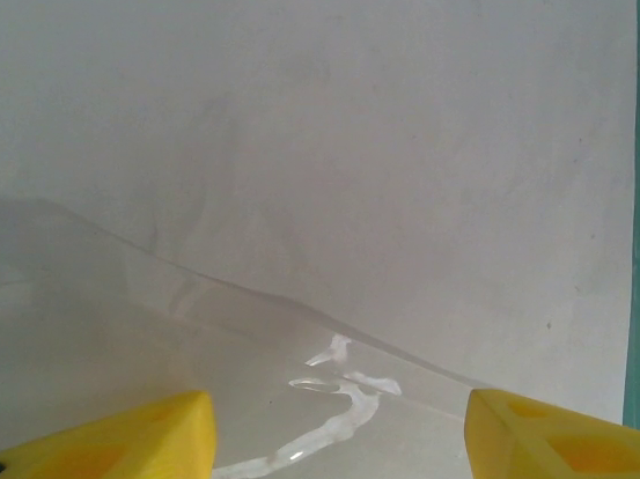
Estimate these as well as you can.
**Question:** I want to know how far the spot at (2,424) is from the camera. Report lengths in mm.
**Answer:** 84

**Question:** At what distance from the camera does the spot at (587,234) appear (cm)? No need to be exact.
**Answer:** 16

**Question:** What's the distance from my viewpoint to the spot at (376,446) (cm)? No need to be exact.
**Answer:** 12

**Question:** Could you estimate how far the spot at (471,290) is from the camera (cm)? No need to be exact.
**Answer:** 14

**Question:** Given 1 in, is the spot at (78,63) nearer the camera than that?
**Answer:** No.

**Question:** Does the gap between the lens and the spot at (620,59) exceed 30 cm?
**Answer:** No.

